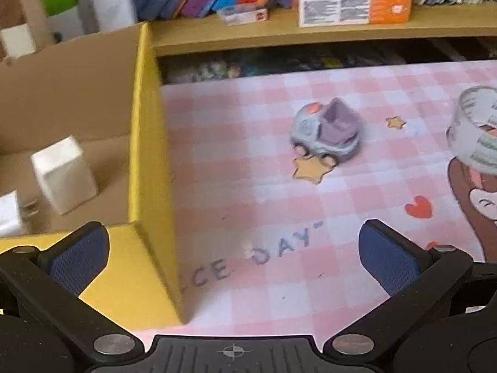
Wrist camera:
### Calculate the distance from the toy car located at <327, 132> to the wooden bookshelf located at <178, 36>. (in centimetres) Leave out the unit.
23.7

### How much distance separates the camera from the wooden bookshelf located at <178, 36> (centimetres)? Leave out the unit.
48.6

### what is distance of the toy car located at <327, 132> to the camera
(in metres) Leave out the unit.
0.341

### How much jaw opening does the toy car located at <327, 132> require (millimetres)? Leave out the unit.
61

